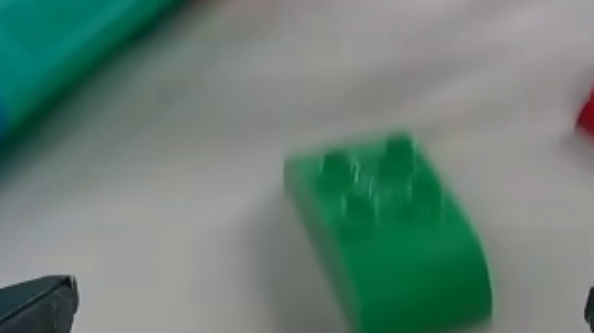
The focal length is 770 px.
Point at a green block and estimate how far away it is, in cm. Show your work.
Position in the image: (393, 239)
Edge pixels: (325, 268), (458, 206)
Apparent size = √((458 − 325)² + (268 − 206)²) = 147 px
Physical size ≈ 3.2 cm
Distance from the camera = focal length × physical size ÷ apparent size = 770 × 3.2 ÷ 147 = 16.8 cm
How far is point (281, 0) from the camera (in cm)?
27.1
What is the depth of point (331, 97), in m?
0.227
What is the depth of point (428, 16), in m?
0.254
